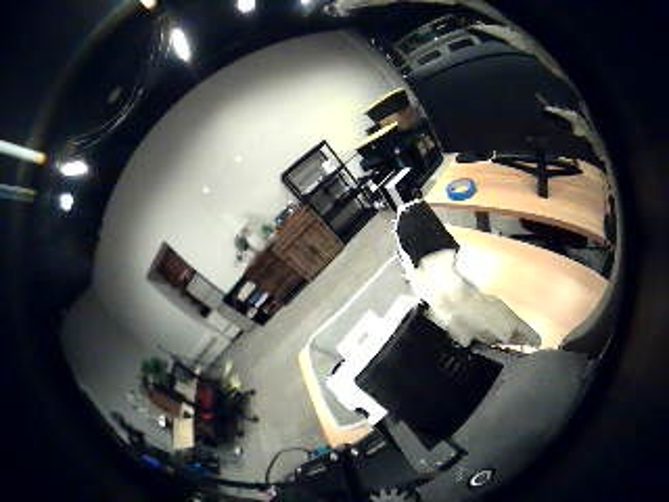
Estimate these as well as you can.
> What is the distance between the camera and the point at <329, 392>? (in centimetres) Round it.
Approx. 25 cm.
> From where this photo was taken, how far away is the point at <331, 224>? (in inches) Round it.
Approx. 109 in.
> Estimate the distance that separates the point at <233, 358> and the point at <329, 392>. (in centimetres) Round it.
Approx. 334 cm.
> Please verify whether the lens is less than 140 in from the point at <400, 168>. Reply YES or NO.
YES.
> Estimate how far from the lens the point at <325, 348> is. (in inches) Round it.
Approx. 15 in.
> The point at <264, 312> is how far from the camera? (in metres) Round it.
Approx. 2.54 m.
